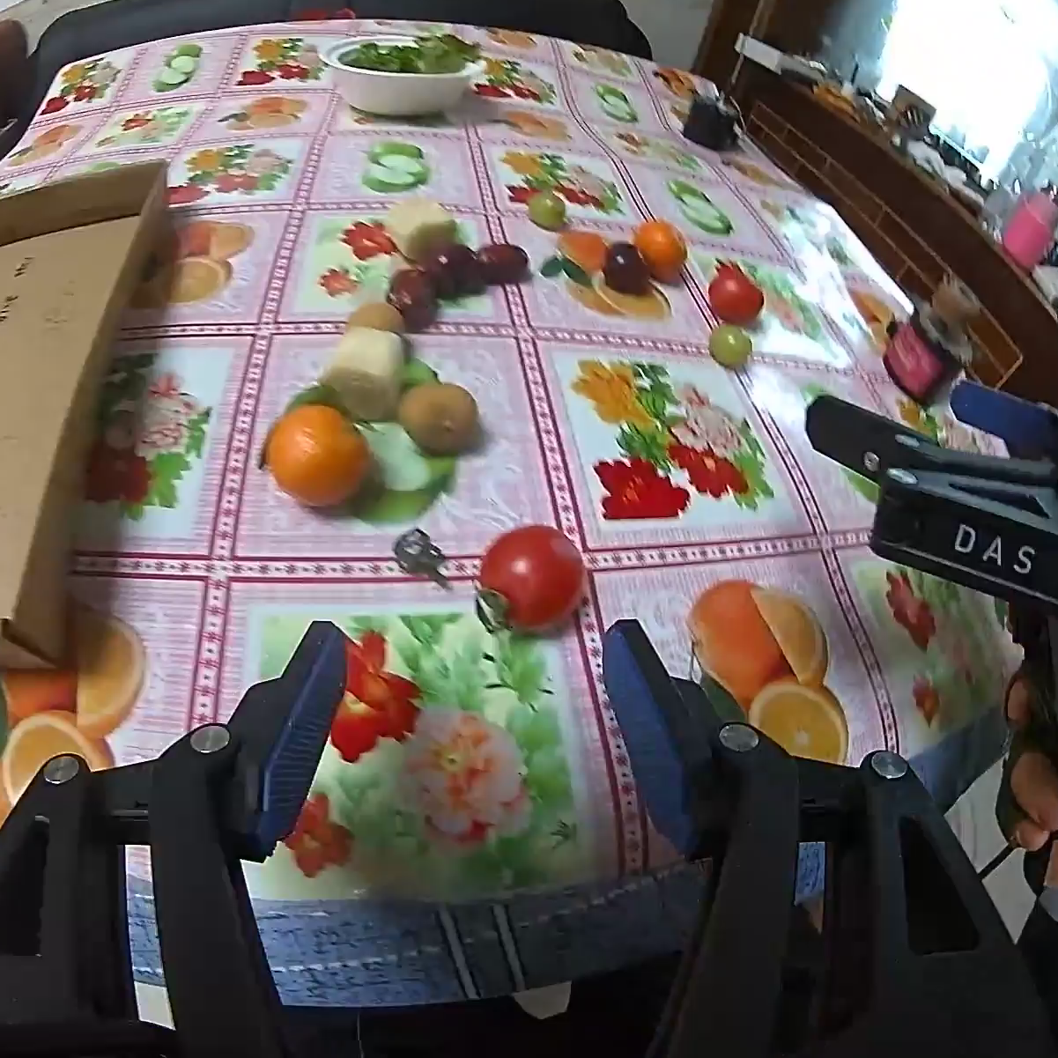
the orange located at (x=316, y=451) aperture needed (cm): 3.5
measured depth of the orange located at (x=316, y=451) (cm): 16.6
viewer distance to the red tomato located at (x=532, y=566) (cm): 15.5
